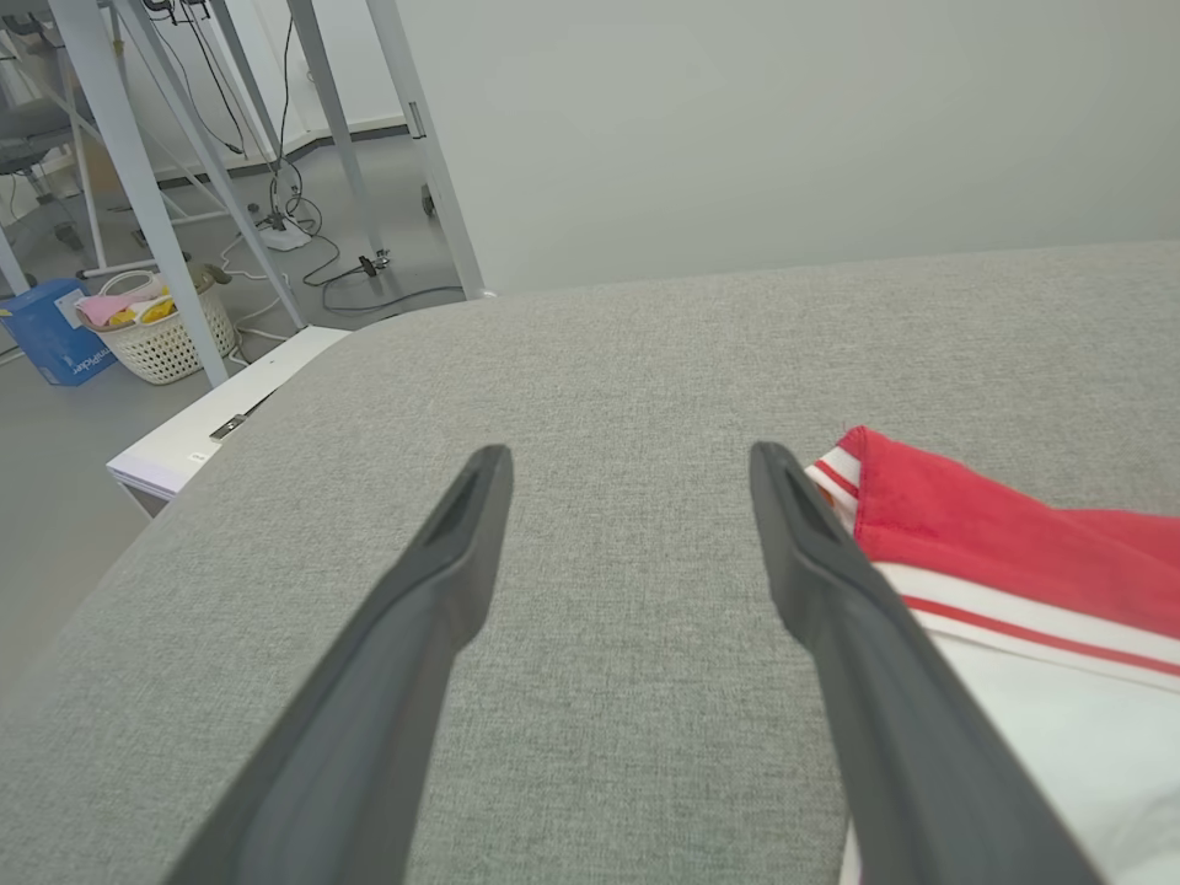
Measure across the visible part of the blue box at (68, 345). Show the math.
True span ≈ 22.1 cm
Endpoints: (32, 288), (89, 377)
Apparent span = √((89 − 32)² + (377 − 288)²) = 106 px
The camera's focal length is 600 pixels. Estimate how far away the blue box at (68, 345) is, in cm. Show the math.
Depth = focal length × true span ÷ apparent span = 600 × 22.1 ÷ 106 = 125.1 cm
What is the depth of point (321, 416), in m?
0.359
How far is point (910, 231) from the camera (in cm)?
58.6
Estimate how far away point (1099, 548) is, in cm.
17.0
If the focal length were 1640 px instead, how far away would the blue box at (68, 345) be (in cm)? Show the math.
Depth = focal length × true span ÷ apparent span = 1640 × 22.1 ÷ 106 = 341.9 cm
